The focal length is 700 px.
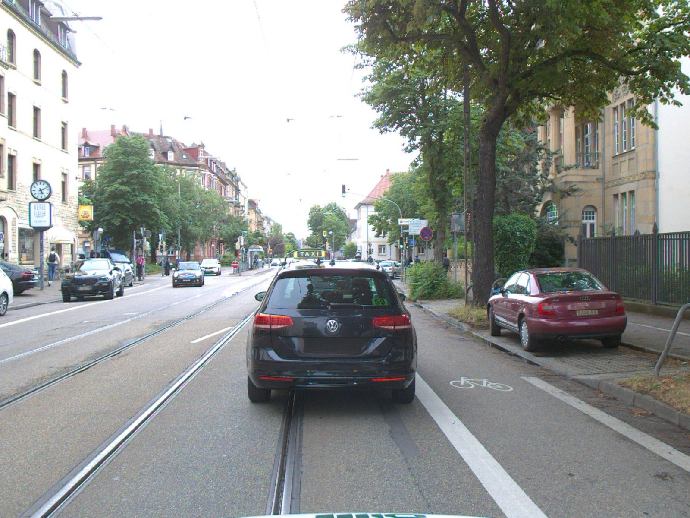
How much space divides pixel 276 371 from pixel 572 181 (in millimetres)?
31495

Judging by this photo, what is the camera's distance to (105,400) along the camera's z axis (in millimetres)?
7341

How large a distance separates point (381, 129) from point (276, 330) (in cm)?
2535

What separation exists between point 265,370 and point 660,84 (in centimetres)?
1436

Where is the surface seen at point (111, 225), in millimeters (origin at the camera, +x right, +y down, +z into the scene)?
(-23074, -3193, 68267)

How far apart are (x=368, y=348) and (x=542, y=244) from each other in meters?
30.6

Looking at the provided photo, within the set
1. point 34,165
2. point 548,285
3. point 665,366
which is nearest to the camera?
point 665,366

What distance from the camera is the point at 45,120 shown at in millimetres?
45341

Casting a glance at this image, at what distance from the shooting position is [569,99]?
19100 millimetres

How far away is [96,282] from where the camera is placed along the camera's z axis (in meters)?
27.8

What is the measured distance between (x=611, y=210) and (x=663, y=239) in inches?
678

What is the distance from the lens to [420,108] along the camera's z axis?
2636 cm

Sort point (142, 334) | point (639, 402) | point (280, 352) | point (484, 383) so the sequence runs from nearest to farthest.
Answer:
1. point (280, 352)
2. point (639, 402)
3. point (484, 383)
4. point (142, 334)

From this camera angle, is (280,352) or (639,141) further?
(639,141)

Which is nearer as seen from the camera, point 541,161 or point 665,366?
point 665,366

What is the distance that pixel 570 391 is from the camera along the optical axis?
28.1ft

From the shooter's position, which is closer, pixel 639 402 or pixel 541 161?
pixel 639 402

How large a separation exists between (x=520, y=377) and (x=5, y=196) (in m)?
34.2

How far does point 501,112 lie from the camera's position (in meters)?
19.1

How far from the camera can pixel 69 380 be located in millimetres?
8544

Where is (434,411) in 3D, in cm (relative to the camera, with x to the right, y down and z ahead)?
(90, 145, 700)

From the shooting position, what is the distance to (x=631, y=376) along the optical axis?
8.69 metres

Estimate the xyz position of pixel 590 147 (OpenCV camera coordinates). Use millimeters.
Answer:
(13050, -5654, 37293)
